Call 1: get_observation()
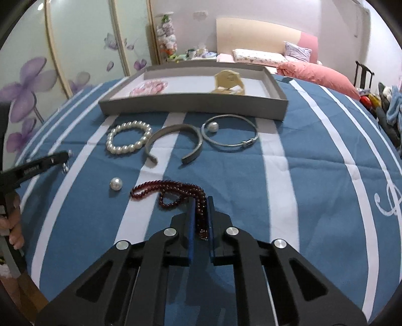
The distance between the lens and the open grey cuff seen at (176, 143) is 18 cm.
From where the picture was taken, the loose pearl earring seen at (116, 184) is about 14 cm away.
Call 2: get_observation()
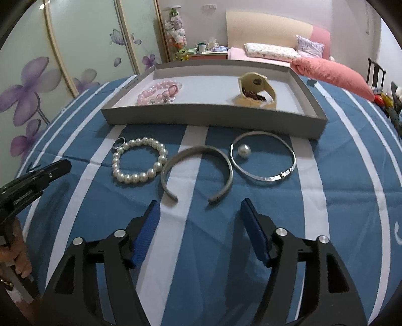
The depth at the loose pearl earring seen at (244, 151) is 15 cm.
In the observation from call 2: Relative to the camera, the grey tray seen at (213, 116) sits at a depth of 17 cm.
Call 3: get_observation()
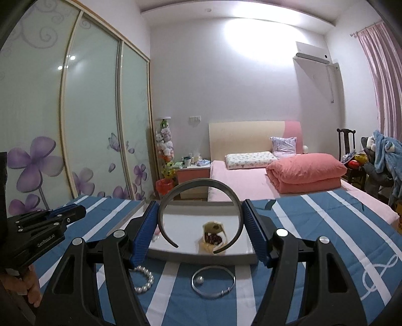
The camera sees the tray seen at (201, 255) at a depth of 23 cm.
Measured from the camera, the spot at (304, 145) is 213 cm away.
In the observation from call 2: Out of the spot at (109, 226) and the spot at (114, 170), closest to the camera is the spot at (109, 226).
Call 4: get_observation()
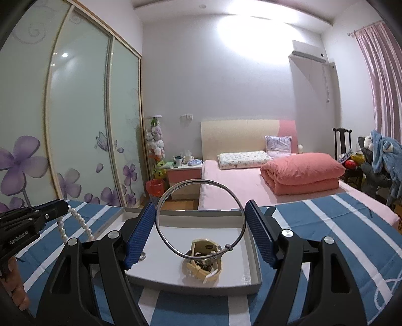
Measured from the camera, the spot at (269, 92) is 201 cm away.
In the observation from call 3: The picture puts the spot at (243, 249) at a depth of 27 cm.
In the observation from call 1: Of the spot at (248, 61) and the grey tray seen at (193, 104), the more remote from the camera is the spot at (248, 61).
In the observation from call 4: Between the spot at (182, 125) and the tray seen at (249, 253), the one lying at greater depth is the spot at (182, 125).
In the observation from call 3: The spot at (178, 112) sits 226 cm from the camera.
